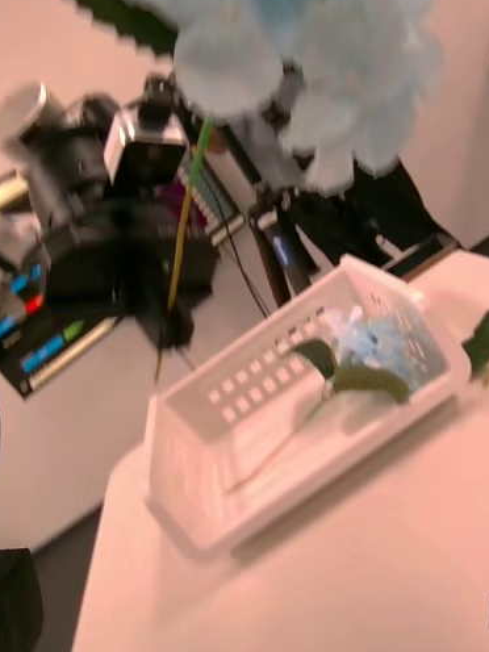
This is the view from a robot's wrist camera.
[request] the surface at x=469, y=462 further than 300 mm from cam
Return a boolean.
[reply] true
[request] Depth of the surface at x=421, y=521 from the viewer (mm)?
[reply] 451 mm
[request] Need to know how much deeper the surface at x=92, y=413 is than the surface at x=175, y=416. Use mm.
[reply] 1727 mm
